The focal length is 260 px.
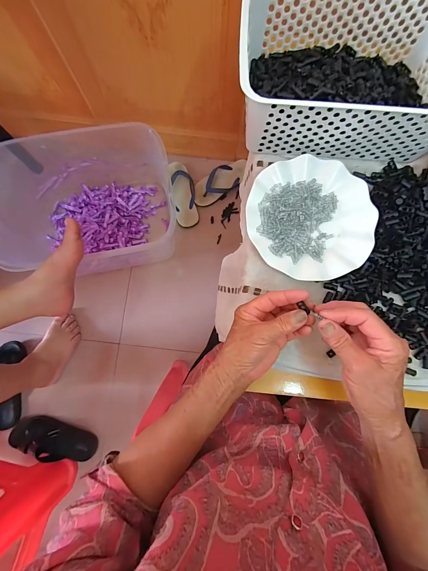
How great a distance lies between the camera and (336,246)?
385mm

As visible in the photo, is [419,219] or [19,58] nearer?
[419,219]

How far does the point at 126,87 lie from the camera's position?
27.14 inches

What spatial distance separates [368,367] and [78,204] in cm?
93.0

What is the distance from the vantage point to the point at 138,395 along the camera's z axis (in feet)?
2.671

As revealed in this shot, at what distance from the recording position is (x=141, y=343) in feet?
2.813

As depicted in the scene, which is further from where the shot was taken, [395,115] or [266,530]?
[395,115]

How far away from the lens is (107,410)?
80.8 cm

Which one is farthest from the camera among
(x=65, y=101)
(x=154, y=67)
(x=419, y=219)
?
(x=65, y=101)

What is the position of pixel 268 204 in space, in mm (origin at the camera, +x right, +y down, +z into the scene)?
(80, -119, 386)

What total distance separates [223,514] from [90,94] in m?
0.939

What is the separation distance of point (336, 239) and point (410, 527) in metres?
0.346

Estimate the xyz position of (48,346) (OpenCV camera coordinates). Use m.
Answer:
(-0.491, 0.179, 0.775)

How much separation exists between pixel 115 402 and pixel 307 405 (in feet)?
2.051

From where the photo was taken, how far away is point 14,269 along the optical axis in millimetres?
632

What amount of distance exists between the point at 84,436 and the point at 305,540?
2.426ft

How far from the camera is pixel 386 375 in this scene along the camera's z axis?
0.262 meters

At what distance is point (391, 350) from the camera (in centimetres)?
26.5

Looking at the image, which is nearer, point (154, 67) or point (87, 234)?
point (154, 67)

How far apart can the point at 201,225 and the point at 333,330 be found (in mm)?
694

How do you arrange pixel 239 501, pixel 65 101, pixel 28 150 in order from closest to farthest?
pixel 239 501 → pixel 65 101 → pixel 28 150

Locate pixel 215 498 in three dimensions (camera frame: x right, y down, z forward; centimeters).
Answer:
(0.2, 19.1, 23.6)

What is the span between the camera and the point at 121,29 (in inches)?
21.59
